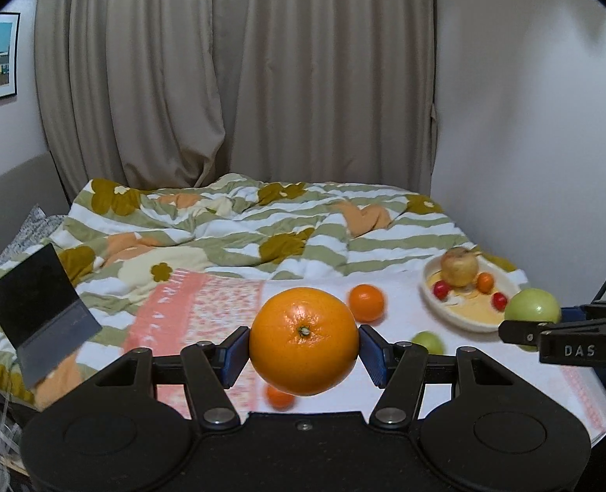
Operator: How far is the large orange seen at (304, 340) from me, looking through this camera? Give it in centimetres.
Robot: 12 cm
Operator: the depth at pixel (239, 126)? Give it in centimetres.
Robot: 135 cm
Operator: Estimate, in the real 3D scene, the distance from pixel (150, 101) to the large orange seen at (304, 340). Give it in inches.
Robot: 57 in
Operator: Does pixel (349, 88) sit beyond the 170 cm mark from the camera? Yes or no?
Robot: no
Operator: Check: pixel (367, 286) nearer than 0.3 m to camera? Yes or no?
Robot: no
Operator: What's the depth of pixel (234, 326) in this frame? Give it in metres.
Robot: 0.40 m
